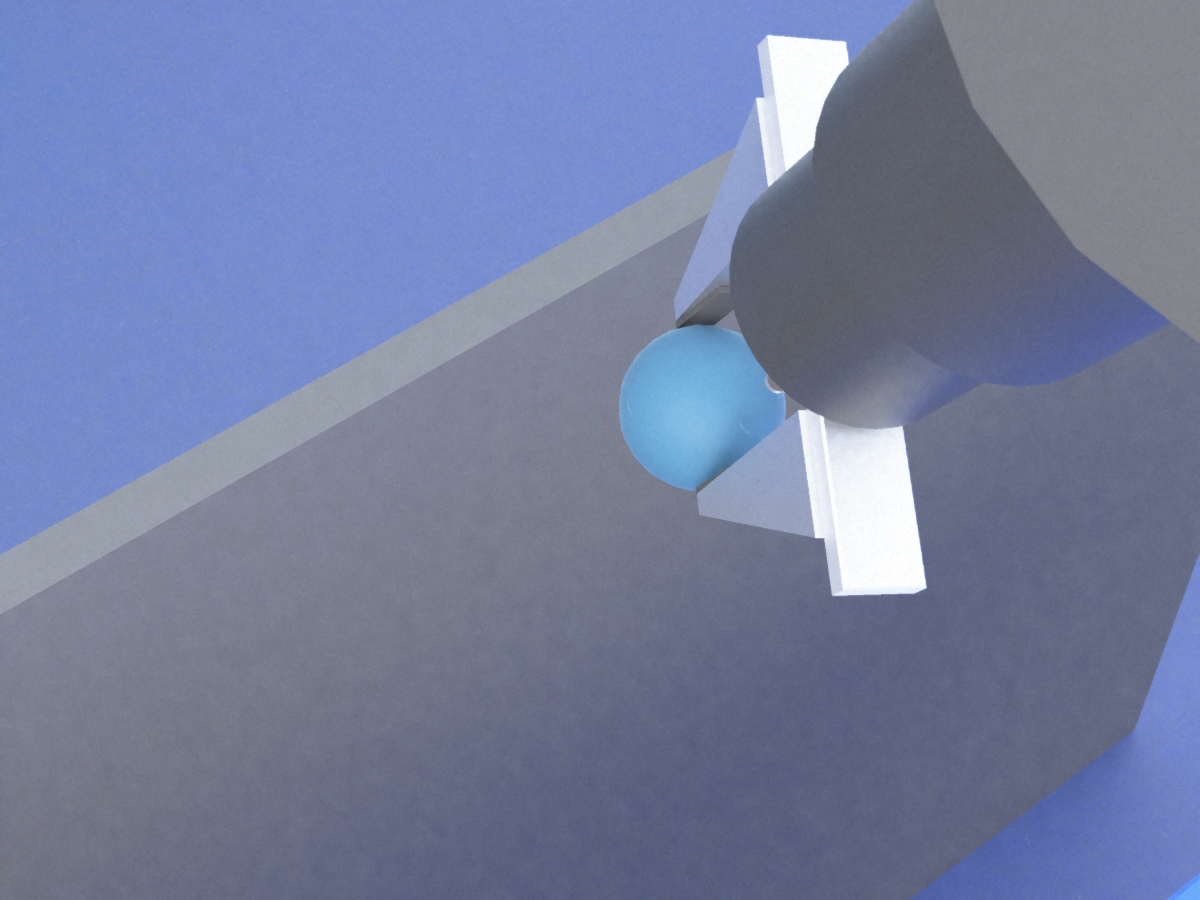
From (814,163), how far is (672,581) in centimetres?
53.6

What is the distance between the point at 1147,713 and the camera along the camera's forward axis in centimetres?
151.8

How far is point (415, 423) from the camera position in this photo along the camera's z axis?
69.9 centimetres

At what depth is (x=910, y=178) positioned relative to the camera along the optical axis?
34.0cm

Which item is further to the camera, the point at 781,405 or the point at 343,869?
the point at 343,869

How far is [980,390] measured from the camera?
965 mm

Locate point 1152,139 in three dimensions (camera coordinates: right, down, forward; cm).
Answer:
(7.1, -4.0, 26.5)

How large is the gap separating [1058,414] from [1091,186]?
780 millimetres

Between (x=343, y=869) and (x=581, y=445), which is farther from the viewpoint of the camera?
(x=343, y=869)

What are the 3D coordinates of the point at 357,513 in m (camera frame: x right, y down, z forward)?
(-0.083, 0.022, 0.712)

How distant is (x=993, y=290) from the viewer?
0.341 metres

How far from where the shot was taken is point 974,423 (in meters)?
0.985

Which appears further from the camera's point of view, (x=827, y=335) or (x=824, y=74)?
(x=824, y=74)

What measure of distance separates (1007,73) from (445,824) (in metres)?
0.674

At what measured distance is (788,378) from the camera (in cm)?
41.0

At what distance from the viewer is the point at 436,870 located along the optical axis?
93.2 centimetres
